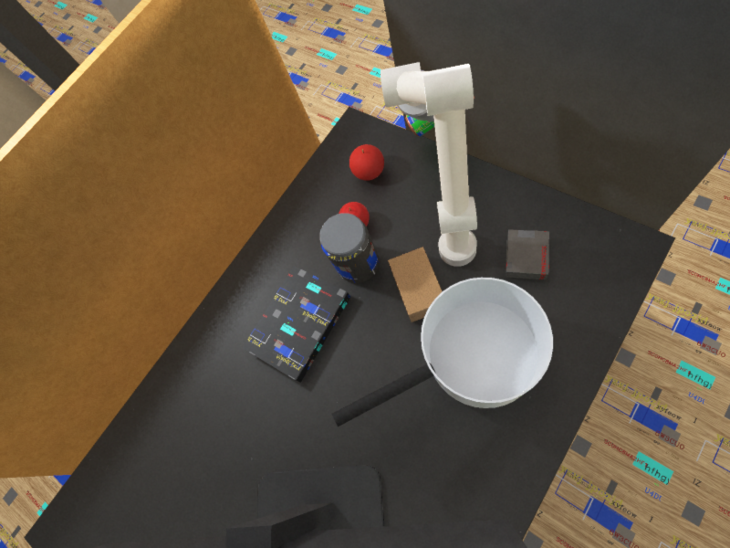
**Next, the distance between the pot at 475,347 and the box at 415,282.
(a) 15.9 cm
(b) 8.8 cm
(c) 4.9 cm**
a

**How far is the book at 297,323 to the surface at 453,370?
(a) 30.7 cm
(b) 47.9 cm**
a

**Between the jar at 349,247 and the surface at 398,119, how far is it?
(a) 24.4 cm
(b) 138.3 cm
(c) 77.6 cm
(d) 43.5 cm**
b

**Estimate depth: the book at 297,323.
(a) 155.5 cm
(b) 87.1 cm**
b

